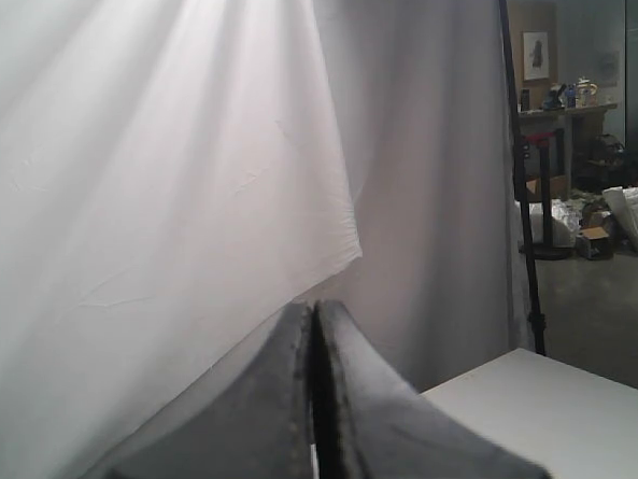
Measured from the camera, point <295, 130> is 869 mm away.
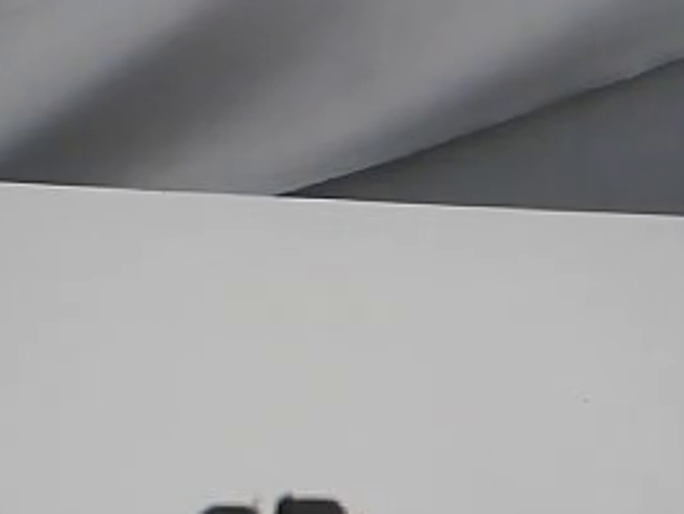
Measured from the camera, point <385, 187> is 860 mm away.
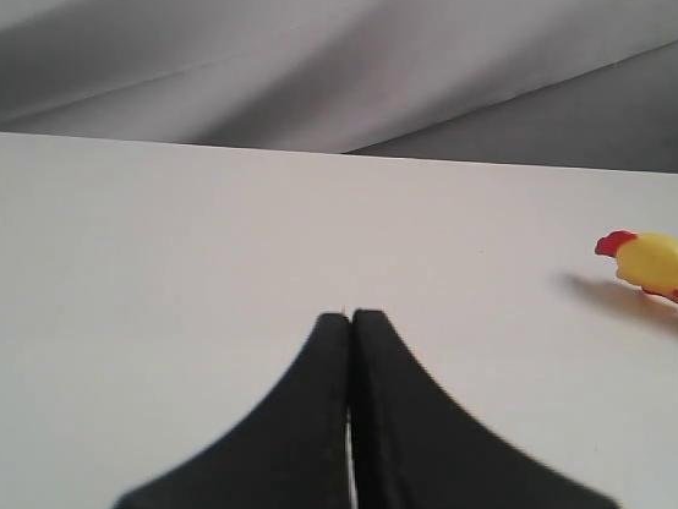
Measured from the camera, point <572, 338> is 405 mm away.
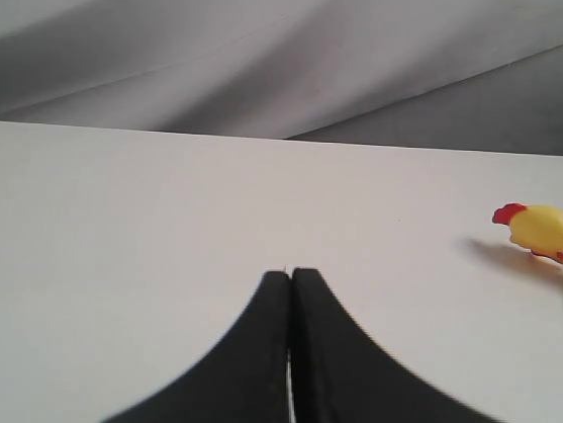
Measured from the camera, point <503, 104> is 824 mm away.
